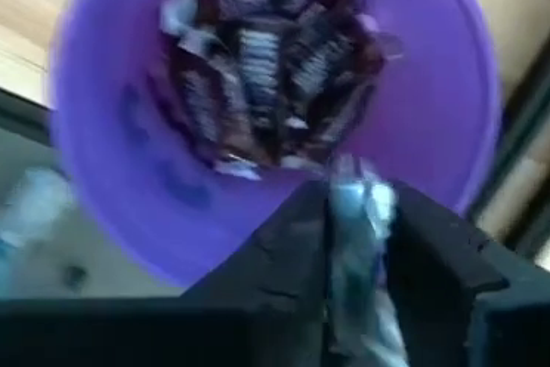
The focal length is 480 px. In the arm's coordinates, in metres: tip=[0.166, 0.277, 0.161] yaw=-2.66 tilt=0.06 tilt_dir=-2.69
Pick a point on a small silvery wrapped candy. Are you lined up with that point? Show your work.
Small silvery wrapped candy: pixel (358, 204)
Going straight down, the gripper lands at: (360, 197)
Offset right in the image ≈ -0.004 m
Offset up in the image ≈ 0.010 m
Image right, in the arm's axes = (cos(yaw), sin(yaw)) = (cos(-2.66), sin(-2.66)) = (-0.886, -0.463)
Image up, in the arm's axes = (-sin(yaw), cos(yaw)) = (0.463, -0.886)
Move = offset right × image right + offset up × image up = -0.004 × (-0.886, -0.463) + 0.010 × (0.463, -0.886) = (0.008, -0.007) m
Goal = tip + move = (0.166, 0.277) + (0.008, -0.007) = (0.174, 0.270) m
Length of the move = √(0.008² + (-0.007)²) = 0.011 m
Lined up (within 0.02 m)? 0.011 < 0.02, so yes
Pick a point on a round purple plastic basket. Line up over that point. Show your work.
Round purple plastic basket: pixel (113, 145)
Going straight down, the gripper lands at: (360, 197)
Offset right in the image ≈ -0.083 m
Offset up in the image ≈ -0.018 m, after correcting for the viewing angle (in raw pixels, the point is above the landing spot)
Image right, in the arm's axes = (cos(yaw), sin(yaw)) = (cos(-2.66), sin(-2.66)) = (-0.886, -0.463)
Image up, in the arm's axes = (-sin(yaw), cos(yaw)) = (0.463, -0.886)
Move = offset right × image right + offset up × image up = -0.083 × (-0.886, -0.463) + (-0.018) × (0.463, -0.886) = (0.065, 0.054) m
Goal = tip + move = (0.166, 0.277) + (0.065, 0.054) = (0.231, 0.331) m
Length of the move = √(0.065² + 0.054²) = 0.085 m
Lined up to begin with (within 0.02 m)? 0.085 ≥ 0.02, so no
